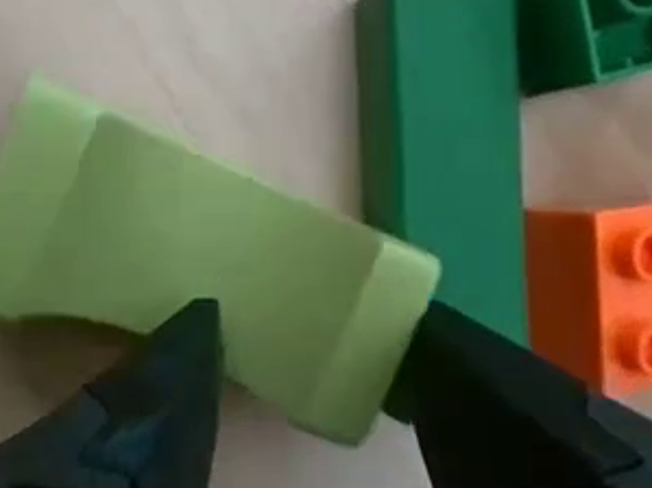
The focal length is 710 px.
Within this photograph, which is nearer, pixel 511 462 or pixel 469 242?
pixel 511 462

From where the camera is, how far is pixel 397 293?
0.329 ft

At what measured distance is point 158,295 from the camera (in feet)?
0.337

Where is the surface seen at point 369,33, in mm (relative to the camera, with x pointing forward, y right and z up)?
(121, 7, 36)

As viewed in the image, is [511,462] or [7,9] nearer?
[511,462]

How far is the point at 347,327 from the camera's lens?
10.0 centimetres

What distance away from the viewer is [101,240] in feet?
0.334

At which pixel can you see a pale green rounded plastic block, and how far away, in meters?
[188,277], 0.103 meters

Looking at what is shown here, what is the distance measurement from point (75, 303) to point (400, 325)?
0.047 m

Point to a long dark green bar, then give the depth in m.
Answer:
(441,151), 0.118 m

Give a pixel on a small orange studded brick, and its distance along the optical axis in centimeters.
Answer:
[640, 295], 12.8 centimeters

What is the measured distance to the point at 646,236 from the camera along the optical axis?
124 millimetres

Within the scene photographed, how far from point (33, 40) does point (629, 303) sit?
0.109m

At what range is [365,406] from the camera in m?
0.102

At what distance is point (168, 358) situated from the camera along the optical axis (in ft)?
0.262

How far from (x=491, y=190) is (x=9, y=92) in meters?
0.081

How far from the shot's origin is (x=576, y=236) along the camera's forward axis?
12.8 cm

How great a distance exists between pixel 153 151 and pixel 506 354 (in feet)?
0.182

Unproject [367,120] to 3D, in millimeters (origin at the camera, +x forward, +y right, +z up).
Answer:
(124, 7, 22)

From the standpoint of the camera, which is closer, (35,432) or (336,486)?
(35,432)
